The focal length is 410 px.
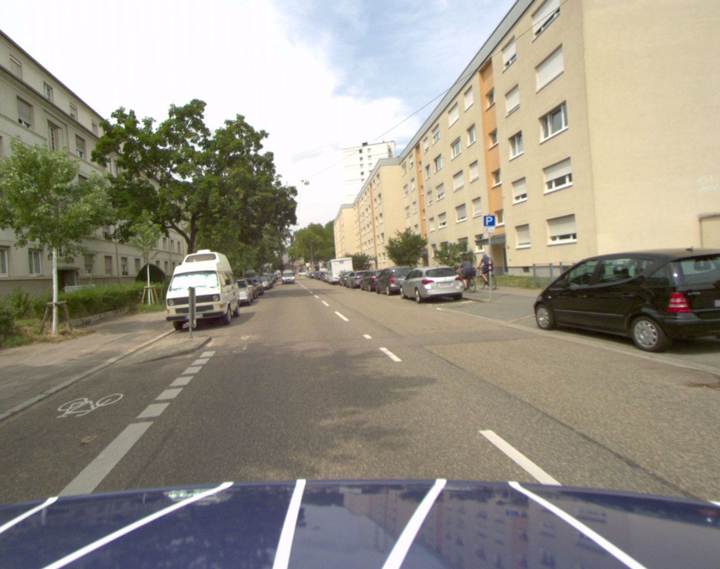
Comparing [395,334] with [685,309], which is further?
[395,334]

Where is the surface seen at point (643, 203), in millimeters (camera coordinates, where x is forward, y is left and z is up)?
(20302, -12286, 3600)

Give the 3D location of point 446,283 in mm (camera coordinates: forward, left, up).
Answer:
(16955, -3219, 70)

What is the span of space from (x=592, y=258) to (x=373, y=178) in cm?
4656

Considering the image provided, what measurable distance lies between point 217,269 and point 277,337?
3.83m

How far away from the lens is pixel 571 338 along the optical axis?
906 centimetres

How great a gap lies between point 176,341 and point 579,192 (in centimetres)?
1925

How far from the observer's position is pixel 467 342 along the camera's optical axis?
29.4ft

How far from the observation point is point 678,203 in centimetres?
2046

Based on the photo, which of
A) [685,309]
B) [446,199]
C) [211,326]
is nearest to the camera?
[685,309]

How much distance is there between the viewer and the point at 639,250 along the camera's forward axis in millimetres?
20367

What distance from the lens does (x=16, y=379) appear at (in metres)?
7.09

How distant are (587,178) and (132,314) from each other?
2217 cm

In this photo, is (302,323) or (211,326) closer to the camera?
(302,323)

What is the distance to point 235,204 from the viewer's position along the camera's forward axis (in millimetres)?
23818

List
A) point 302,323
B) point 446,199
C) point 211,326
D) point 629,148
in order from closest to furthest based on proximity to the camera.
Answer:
point 302,323 < point 211,326 < point 629,148 < point 446,199

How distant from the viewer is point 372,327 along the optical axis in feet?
37.8

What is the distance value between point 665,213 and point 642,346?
53.8ft

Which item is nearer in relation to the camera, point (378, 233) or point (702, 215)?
point (702, 215)

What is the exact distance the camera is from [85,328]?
14.3 metres

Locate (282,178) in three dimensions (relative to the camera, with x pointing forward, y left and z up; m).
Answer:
(25.29, 5.01, 6.60)

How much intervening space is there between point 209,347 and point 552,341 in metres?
7.36

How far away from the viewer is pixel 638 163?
20.2 m
